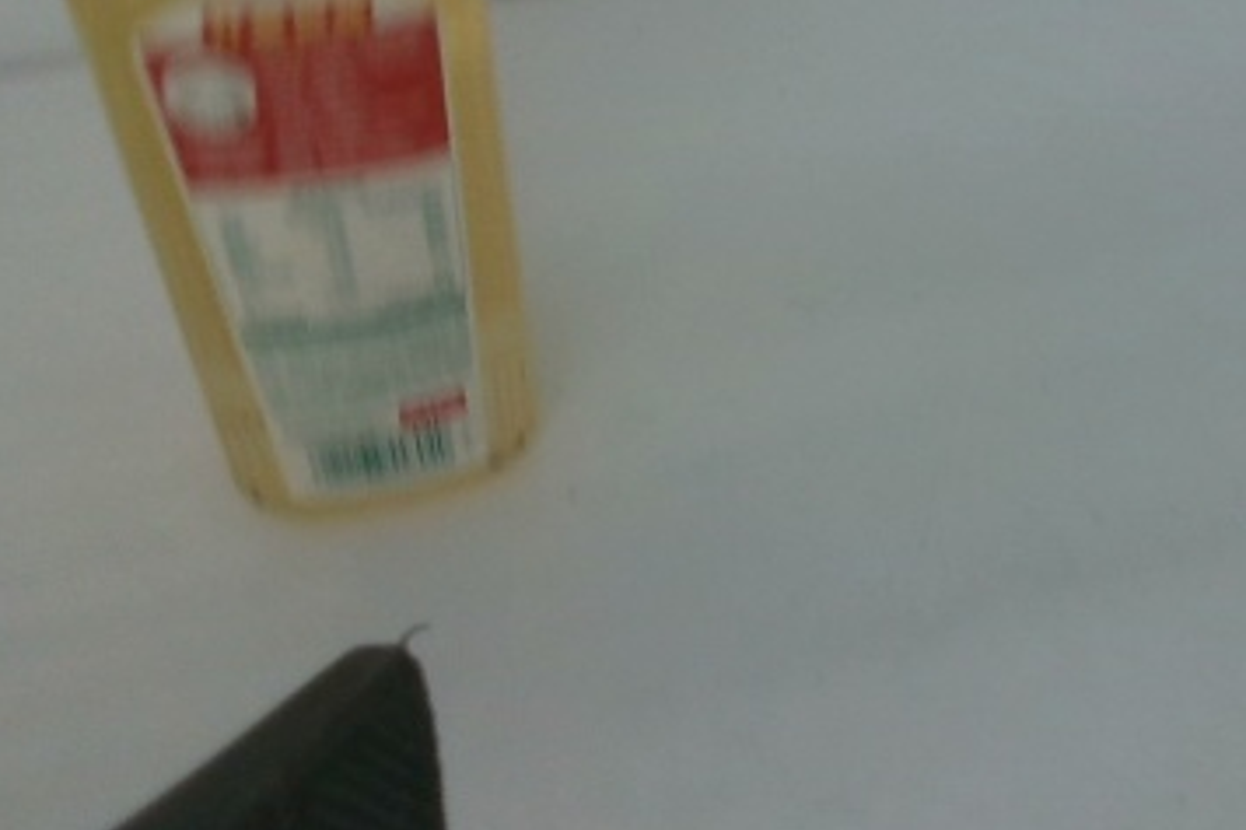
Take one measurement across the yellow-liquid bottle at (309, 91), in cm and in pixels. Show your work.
True size ≈ 5.6 cm
Edges: (118, 130), (489, 56)
Size in the image = √((489 - 118)² + (130 - 56)²) = 378 px
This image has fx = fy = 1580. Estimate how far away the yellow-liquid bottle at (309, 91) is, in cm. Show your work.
Distance from the camera = focal length · true size / size in the image = 1580 · 5.6 / 378 = 23.4 cm
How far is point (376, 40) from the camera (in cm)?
23.7
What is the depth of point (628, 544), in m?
0.314
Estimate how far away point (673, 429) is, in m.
0.336
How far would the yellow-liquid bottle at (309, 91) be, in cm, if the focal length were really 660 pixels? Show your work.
Distance from the camera = focal length · true size / size in the image = 660 · 5.6 / 378 = 9.8 cm
